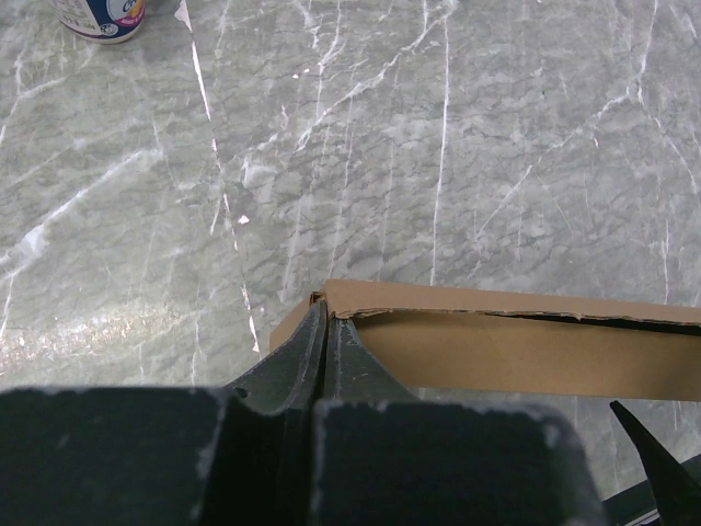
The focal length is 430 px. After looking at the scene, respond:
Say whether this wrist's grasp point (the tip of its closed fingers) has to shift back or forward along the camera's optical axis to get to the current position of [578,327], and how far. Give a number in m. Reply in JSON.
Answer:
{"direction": "forward", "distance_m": 0.041}

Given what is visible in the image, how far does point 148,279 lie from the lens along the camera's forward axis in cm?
26.2

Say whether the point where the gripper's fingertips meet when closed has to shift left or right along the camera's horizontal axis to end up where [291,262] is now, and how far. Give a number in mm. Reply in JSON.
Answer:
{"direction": "left", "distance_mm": 33}

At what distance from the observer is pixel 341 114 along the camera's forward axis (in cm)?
32.6

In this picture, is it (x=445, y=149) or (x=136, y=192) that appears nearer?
(x=136, y=192)

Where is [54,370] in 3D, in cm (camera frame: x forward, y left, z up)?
(23.8, 16.5, -5.9)

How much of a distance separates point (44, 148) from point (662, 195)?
50.6 cm

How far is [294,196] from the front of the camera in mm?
301

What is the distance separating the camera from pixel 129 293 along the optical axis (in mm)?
258

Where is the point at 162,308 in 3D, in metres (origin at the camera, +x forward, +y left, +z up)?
(0.261, 0.114, -0.026)

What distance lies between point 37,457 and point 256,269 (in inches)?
10.00

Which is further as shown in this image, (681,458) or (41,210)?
(681,458)

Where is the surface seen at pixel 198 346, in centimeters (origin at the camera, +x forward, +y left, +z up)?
(26.2, 9.2, -5.0)

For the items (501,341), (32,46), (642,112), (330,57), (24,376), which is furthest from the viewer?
(642,112)

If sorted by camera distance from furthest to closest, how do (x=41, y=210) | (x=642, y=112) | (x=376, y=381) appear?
(x=642, y=112) → (x=41, y=210) → (x=376, y=381)

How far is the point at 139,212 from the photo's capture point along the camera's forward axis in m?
0.270

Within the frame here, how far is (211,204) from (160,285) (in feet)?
0.203

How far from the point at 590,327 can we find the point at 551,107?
27.3cm

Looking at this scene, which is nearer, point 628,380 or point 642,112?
point 628,380

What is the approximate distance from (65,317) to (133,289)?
39mm

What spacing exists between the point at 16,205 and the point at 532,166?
376mm

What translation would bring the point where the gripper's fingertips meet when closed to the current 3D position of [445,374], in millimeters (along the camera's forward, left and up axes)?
(26, -45, -27)

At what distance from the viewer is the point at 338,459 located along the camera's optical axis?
0.103 ft

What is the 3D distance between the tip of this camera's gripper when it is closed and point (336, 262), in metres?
0.150

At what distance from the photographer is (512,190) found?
1.163 feet

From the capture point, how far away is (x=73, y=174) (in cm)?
26.4

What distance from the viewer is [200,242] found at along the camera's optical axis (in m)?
0.276
